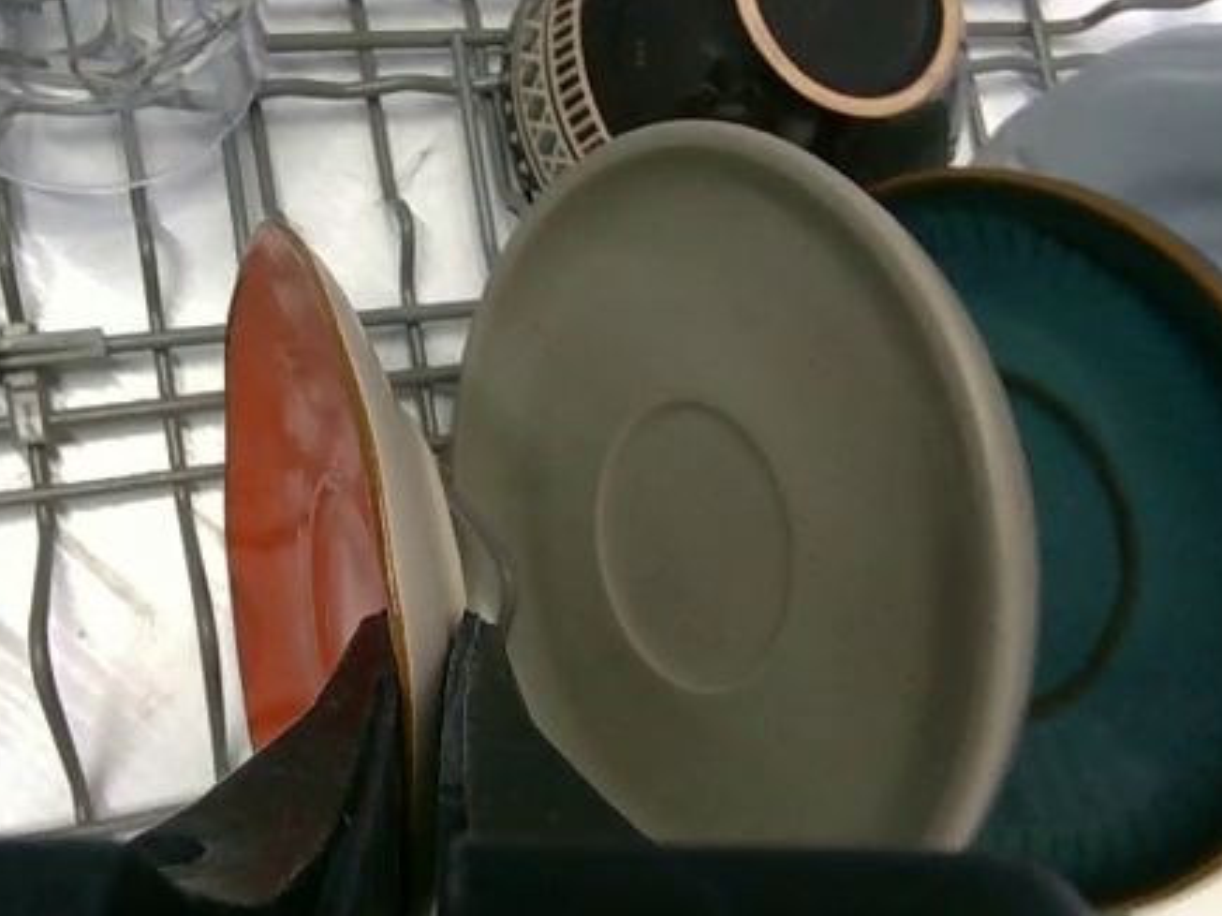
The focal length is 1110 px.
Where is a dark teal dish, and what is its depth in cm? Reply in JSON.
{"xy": [1189, 493], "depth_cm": 17.2}
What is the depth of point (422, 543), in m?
0.121
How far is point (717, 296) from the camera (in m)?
0.182
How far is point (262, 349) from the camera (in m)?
0.182
